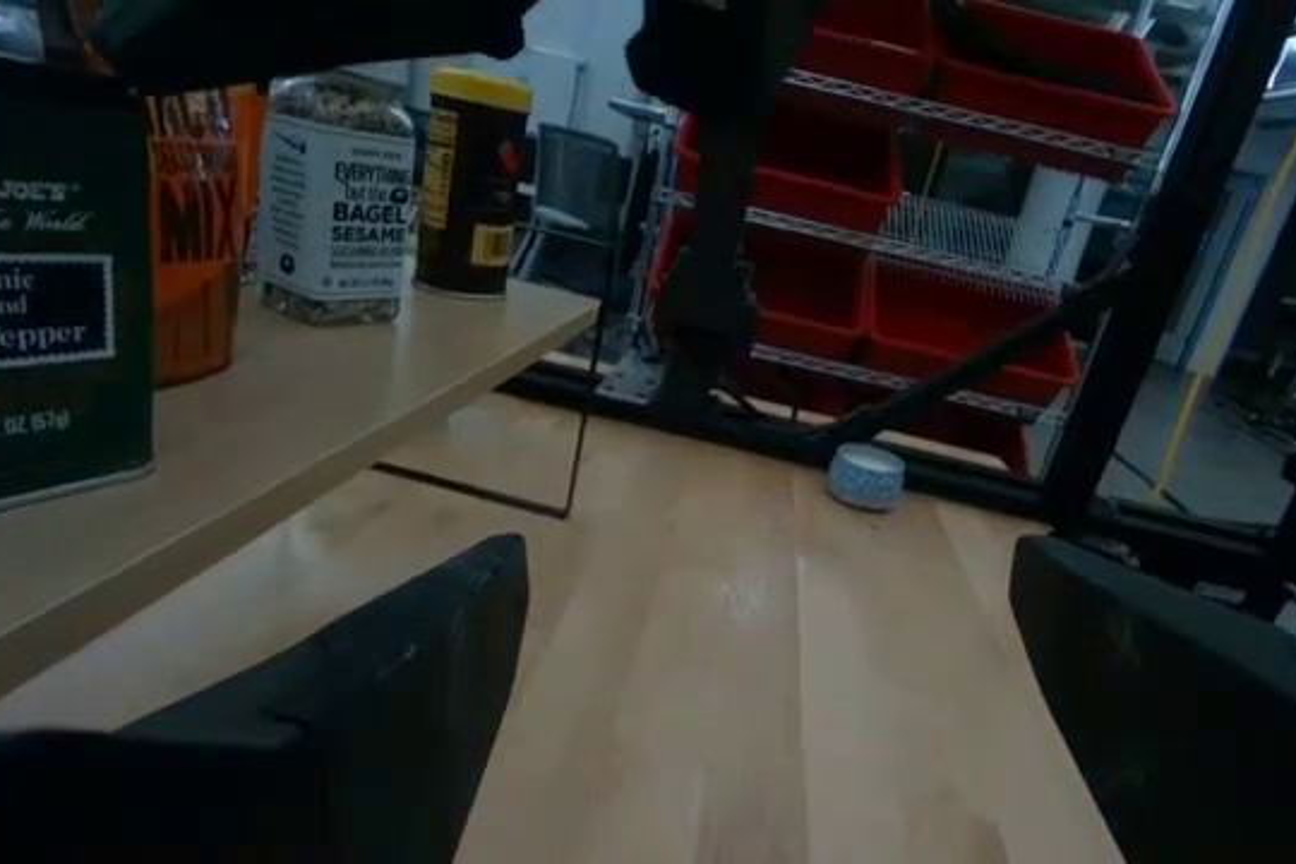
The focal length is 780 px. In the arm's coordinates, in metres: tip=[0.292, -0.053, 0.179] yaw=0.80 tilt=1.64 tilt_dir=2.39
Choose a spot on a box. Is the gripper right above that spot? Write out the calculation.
Box: at (39, 157)
Where the gripper would land: below the picture
Gap right in the picture ≈ -0.150 m
Gap up in the picture ≈ 0.059 m
Picture right, in the arm's axes = (cos(yaw), sin(yaw)) = (cos(0.80), sin(0.80)) = (0.697, 0.717)
Picture up, in the arm's axes = (-sin(yaw), cos(yaw)) = (-0.717, 0.697)
Move = gap right × picture right + gap up × picture up = -0.150 × (0.697, 0.717) + 0.059 × (-0.717, 0.697) = (-0.147, -0.066) m
Goal = tip + move = (0.292, -0.053) + (-0.147, -0.066) = (0.145, -0.119) m
Length of the move = √((-0.147)² + (-0.066)²) = 0.161 m
Lined up (within 0.02 m)? 0.161 ≥ 0.02, so no
